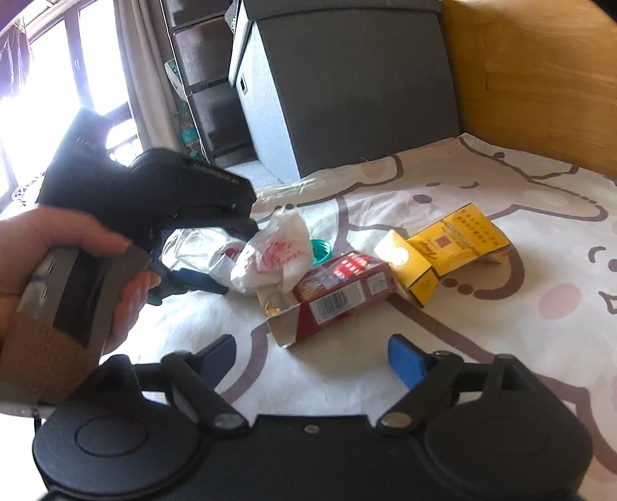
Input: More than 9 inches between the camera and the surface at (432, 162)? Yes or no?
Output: Yes.
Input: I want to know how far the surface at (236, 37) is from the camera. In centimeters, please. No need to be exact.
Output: About 43 centimeters from the camera.
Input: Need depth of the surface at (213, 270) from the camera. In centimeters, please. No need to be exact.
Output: About 23 centimeters from the camera.
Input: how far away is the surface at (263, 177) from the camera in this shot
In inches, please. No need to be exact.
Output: About 27 inches.
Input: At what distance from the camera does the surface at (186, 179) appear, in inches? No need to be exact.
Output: It's 6 inches away.
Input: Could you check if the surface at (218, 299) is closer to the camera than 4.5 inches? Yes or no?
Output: No.
